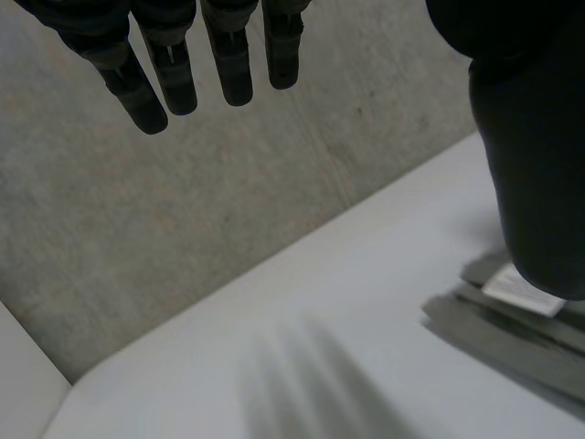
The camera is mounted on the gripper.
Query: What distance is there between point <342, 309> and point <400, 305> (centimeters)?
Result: 6.9 cm
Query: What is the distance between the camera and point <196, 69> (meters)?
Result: 0.575 m
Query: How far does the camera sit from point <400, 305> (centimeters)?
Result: 34.6 cm
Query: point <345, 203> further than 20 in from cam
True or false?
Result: True
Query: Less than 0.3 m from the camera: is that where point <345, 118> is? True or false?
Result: False
